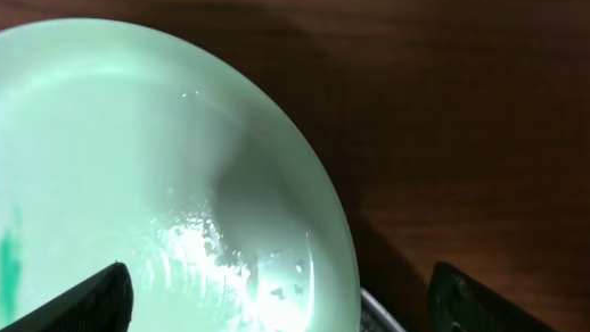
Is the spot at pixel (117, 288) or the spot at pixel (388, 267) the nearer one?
the spot at pixel (117, 288)

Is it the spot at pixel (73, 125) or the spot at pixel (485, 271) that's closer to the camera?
the spot at pixel (73, 125)

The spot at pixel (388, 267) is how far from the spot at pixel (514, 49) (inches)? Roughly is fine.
approximately 4 inches

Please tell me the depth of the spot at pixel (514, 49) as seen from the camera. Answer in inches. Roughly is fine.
approximately 6 inches

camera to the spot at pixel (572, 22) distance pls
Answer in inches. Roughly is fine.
approximately 6 inches

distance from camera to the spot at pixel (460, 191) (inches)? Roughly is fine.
approximately 6 inches

